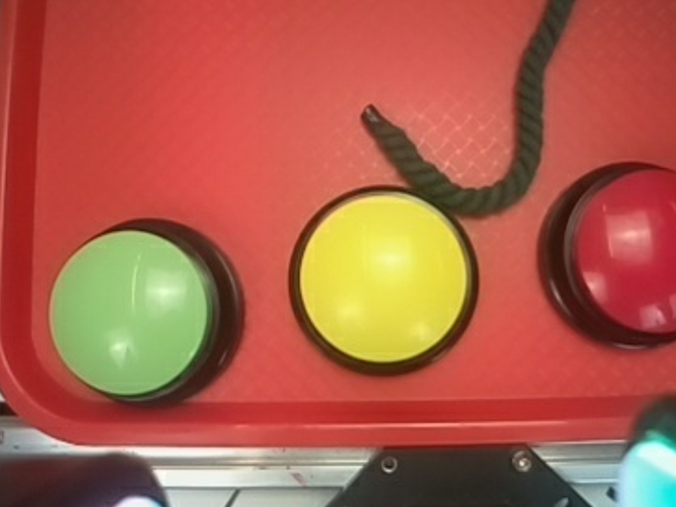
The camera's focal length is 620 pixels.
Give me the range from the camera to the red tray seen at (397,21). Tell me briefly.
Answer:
In camera coordinates, the red tray seen at (397,21) has a depth of 31 cm.
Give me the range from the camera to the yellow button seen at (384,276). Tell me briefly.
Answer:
In camera coordinates, the yellow button seen at (384,276) has a depth of 26 cm.
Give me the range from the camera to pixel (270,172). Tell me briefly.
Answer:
In camera coordinates, pixel (270,172) has a depth of 31 cm.
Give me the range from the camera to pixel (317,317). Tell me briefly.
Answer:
In camera coordinates, pixel (317,317) has a depth of 26 cm.
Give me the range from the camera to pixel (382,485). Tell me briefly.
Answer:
In camera coordinates, pixel (382,485) has a depth of 27 cm.
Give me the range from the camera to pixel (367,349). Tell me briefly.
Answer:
In camera coordinates, pixel (367,349) has a depth of 26 cm.
